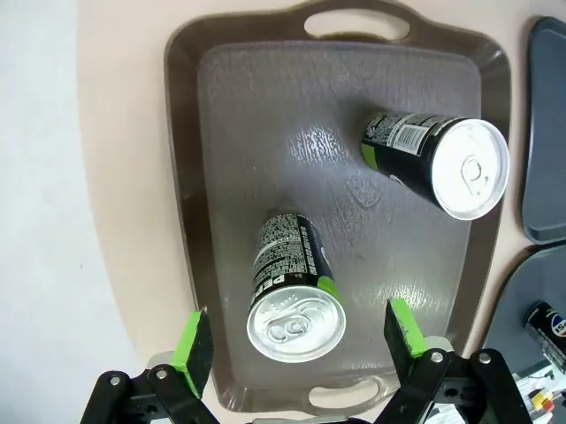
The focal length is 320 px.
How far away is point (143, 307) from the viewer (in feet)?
0.966

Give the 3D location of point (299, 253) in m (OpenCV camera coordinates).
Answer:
(0.010, 0.022, 0.189)

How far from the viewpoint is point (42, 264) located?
271 millimetres

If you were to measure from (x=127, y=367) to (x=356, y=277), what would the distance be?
286 millimetres

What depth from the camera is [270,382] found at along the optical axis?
1.110 ft

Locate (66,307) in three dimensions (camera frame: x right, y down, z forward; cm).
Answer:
(-24.2, 10.2, 29.1)

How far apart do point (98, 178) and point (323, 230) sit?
20.3 centimetres

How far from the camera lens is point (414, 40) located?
22.0 centimetres

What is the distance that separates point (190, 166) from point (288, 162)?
77mm

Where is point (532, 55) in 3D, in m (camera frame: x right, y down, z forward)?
(0.260, -0.168, 0.227)

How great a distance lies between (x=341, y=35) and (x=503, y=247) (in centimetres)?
28.3

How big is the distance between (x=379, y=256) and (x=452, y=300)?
0.118 m

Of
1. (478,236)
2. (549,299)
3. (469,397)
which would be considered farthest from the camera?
(549,299)

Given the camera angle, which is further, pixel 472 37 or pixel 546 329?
pixel 546 329

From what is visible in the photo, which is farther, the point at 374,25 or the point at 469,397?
the point at 374,25

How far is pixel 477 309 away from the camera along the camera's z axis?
0.967 ft

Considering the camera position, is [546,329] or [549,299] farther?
[549,299]

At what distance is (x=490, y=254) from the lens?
27.2cm

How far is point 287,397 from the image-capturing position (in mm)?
336

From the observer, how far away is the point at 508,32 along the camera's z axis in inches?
8.80

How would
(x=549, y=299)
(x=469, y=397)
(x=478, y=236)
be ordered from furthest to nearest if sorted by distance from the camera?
(x=549, y=299), (x=478, y=236), (x=469, y=397)

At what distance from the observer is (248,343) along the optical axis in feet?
1.033

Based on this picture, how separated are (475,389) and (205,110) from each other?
242mm
